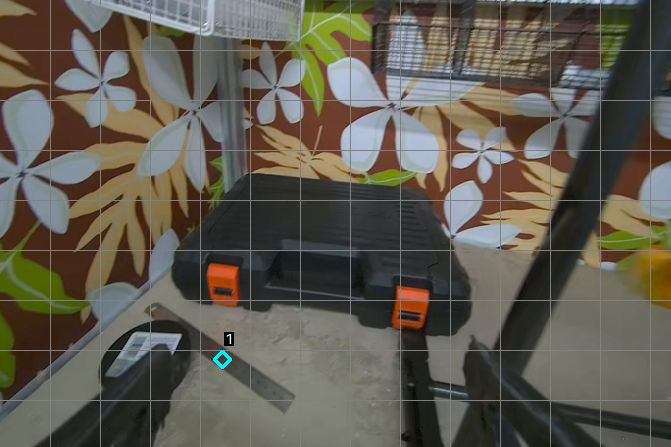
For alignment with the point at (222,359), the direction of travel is left.
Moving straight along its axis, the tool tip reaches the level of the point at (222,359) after 151 mm.
